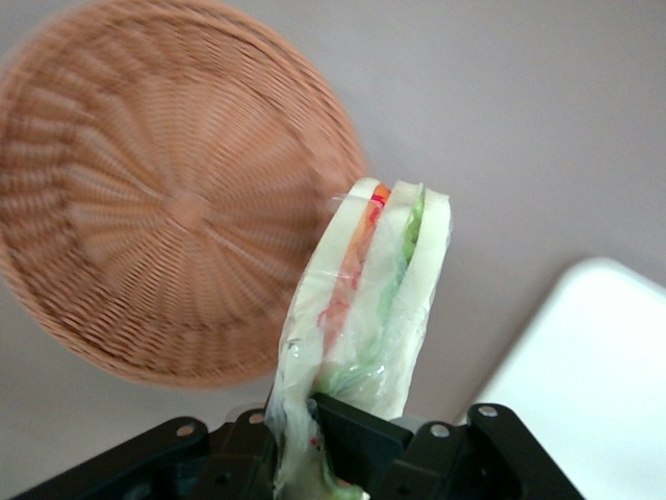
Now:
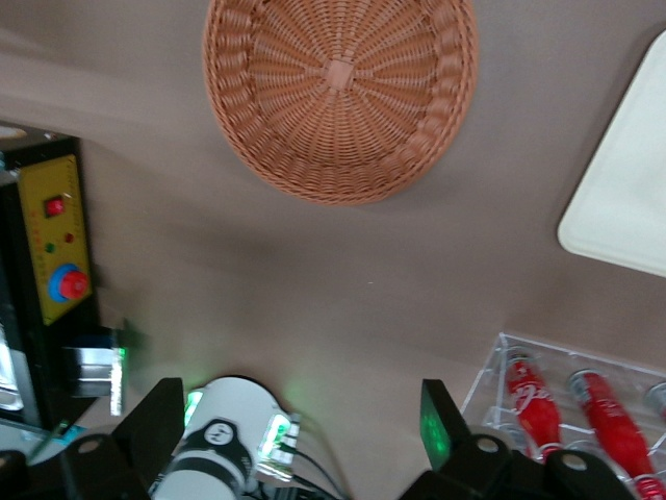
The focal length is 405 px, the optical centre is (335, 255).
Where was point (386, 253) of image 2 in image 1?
hidden
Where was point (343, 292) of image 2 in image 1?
hidden
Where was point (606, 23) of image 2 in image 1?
[521, 241]
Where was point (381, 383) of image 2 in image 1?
out of view
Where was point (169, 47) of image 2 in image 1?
out of view
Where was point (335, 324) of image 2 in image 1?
out of view
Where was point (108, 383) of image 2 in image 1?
out of view
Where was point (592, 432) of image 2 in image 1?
out of view
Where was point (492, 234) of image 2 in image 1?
hidden
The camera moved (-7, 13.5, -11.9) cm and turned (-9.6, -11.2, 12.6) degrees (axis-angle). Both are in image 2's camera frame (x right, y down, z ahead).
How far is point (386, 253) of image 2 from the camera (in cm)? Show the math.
Match in image 1: hidden, so can't triangulate
Estimated depth: about 56.5 cm
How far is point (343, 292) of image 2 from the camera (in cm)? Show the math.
Match in image 1: hidden, so can't triangulate
Estimated depth: about 60.2 cm
